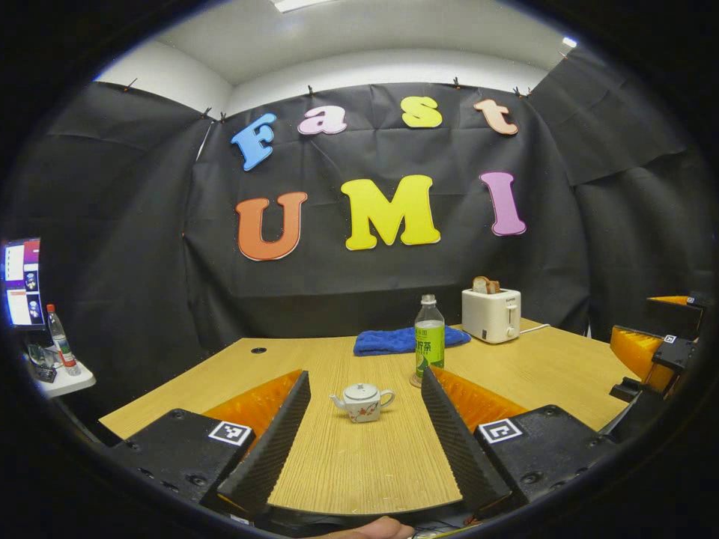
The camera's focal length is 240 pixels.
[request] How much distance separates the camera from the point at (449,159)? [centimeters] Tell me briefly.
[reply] Approximately 77.5 centimeters.
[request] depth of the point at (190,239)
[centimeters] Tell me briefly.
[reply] Somewhere near 81.0 centimeters.
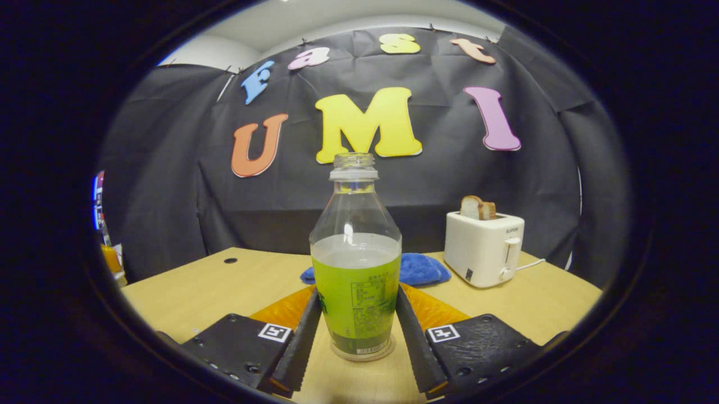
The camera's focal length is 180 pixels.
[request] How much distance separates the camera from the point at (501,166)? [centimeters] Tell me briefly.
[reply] Approximately 44.6 centimeters.
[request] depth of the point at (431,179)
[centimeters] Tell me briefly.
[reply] Somewhere near 51.9 centimeters.
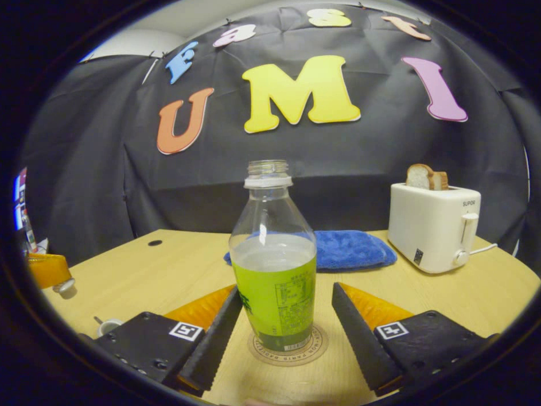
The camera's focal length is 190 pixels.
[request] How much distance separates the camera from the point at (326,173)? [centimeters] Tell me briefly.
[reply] Approximately 47.6 centimeters.
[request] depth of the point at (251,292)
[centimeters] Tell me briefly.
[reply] Somewhere near 10.8 centimeters.
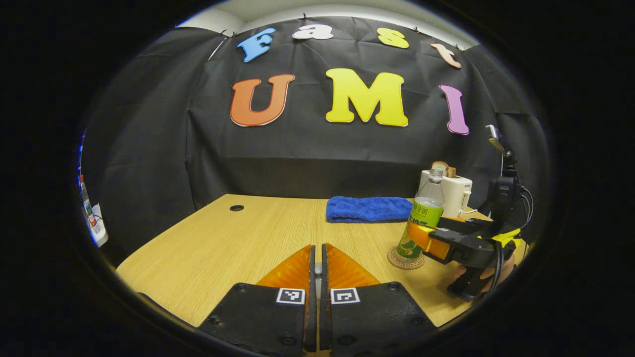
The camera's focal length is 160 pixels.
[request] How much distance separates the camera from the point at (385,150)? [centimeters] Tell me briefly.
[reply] Approximately 53.1 centimeters.
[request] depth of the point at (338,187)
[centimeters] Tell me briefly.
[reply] Somewhere near 58.6 centimeters.
